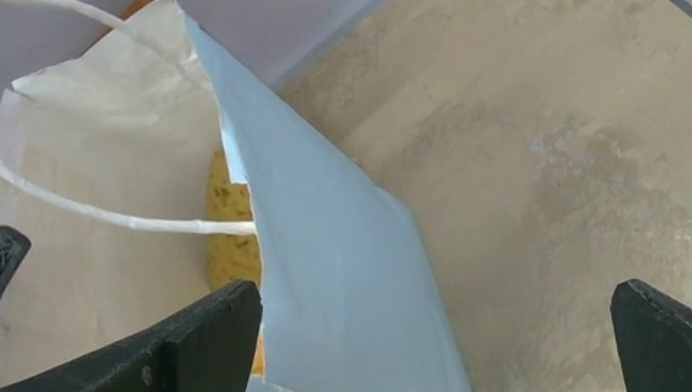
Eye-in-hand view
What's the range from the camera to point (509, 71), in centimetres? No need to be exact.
Close to 52 centimetres.
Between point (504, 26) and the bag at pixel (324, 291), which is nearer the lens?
The bag at pixel (324, 291) is nearer the lens.
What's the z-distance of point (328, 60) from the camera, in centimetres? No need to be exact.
Around 65 centimetres.
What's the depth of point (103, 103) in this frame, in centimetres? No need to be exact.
36 centimetres from the camera.
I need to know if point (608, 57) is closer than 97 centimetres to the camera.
Yes
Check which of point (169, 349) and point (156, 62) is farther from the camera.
point (156, 62)
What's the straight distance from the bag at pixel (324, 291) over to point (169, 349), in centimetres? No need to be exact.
Estimated: 18 centimetres.
